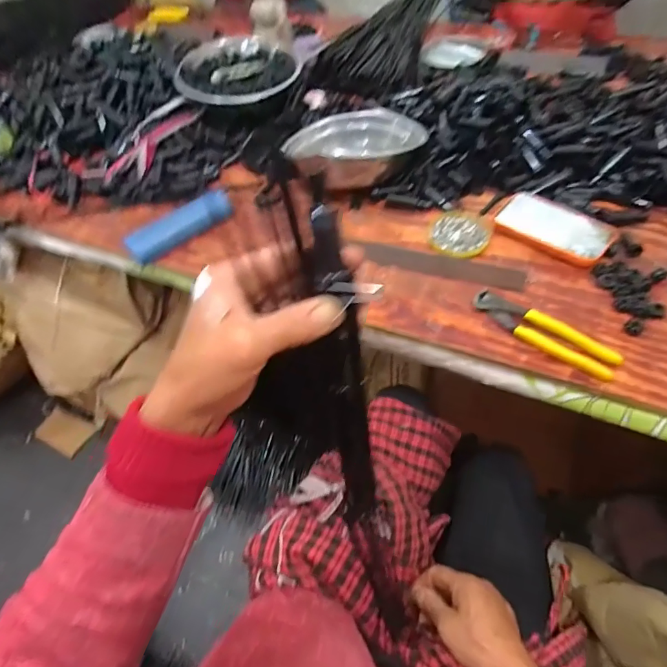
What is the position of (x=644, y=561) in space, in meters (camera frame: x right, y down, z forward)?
(0.706, 0.518, 0.986)

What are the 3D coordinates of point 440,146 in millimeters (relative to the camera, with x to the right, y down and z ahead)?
(172, -301, 698)

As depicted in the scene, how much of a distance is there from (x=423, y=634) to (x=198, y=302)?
425 millimetres

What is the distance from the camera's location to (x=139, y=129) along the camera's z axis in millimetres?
788

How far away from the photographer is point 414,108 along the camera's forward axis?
771 mm

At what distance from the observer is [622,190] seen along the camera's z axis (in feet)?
2.06

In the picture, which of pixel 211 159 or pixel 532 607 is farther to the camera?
pixel 211 159

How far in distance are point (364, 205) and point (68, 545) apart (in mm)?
566

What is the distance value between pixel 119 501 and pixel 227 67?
0.83 m

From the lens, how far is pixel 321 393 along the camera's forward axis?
3.876 feet

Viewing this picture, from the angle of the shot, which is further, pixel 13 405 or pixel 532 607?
pixel 13 405

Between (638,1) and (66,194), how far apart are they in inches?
77.54

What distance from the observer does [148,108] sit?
835 mm

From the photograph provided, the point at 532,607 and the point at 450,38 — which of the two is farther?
the point at 450,38

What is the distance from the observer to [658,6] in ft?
4.97

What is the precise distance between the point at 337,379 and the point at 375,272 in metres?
0.62

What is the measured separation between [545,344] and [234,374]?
38.8 centimetres

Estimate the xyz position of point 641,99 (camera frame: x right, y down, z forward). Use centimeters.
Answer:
(55.2, -41.9, 77.7)

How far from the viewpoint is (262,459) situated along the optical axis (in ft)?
3.65

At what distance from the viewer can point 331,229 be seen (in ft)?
0.80

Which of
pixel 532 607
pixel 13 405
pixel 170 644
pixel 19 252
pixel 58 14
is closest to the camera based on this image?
pixel 532 607

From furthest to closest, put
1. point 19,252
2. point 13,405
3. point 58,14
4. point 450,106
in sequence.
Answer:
point 13,405
point 58,14
point 19,252
point 450,106

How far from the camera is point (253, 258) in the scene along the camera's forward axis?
0.26m
